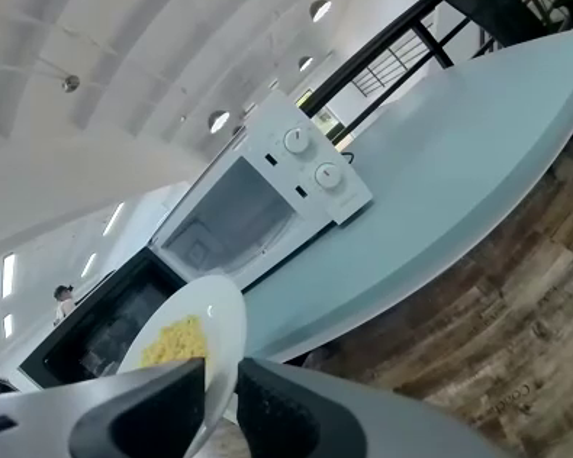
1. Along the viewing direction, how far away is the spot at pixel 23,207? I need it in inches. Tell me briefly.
The spot at pixel 23,207 lies at roughly 46.2 inches from the camera.
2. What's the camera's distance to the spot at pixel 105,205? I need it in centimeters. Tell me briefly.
From the lens, the spot at pixel 105,205 is about 232.4 centimeters away.
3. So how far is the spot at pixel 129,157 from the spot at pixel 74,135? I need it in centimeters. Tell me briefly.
From the spot at pixel 129,157 to the spot at pixel 74,135 it is 106.2 centimeters.
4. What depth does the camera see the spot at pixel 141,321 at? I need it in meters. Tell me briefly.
From the lens, the spot at pixel 141,321 is about 0.336 meters away.
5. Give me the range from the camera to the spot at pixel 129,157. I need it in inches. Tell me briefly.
Seen from the camera, the spot at pixel 129,157 lies at a depth of 126.9 inches.
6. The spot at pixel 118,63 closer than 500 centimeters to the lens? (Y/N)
Y
